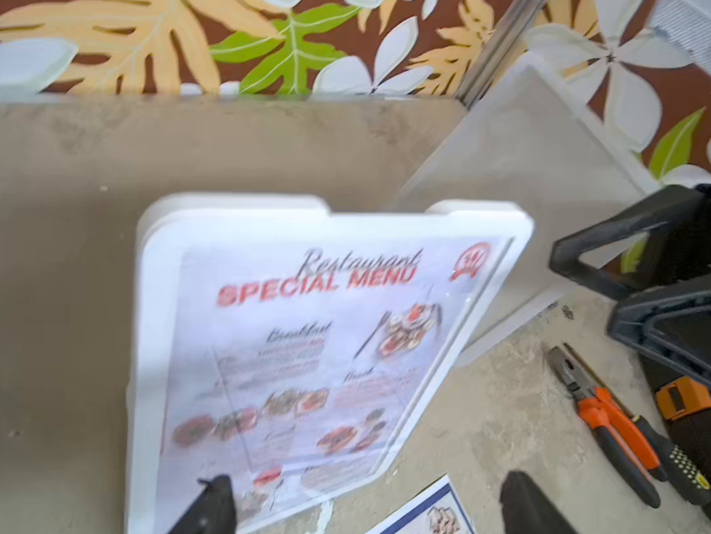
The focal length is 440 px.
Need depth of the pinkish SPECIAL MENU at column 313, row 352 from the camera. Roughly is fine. 19 cm.
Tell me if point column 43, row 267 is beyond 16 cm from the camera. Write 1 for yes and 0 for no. 1
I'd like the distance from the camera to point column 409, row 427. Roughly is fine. 29 cm.
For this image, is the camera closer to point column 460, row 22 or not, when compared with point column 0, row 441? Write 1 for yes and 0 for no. 0
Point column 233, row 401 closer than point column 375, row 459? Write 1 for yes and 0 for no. 1
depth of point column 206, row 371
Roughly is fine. 16 cm.
